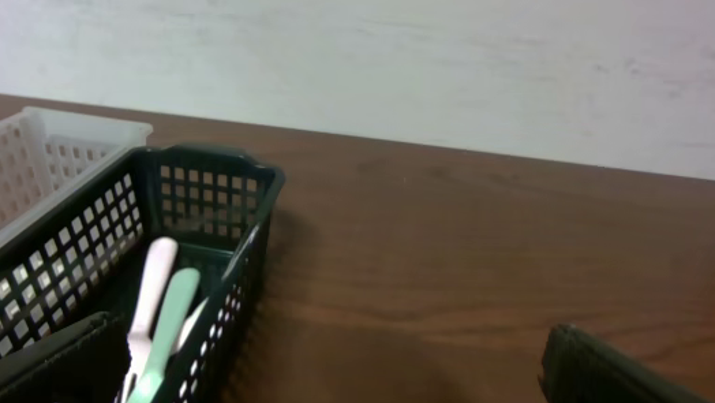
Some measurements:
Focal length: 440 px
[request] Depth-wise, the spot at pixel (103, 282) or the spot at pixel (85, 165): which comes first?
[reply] spot at pixel (103, 282)
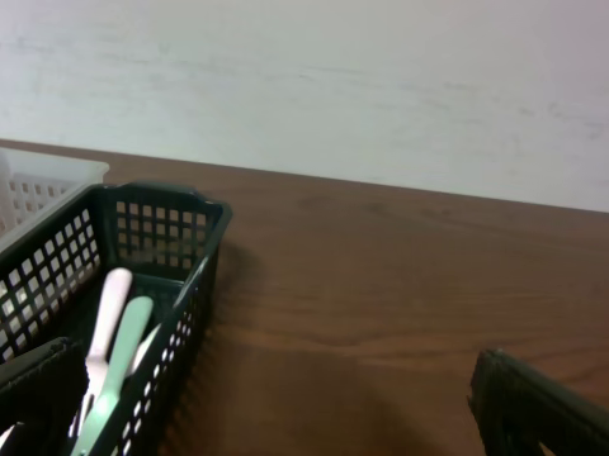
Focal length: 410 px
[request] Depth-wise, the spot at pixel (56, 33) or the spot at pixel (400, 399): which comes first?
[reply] spot at pixel (400, 399)
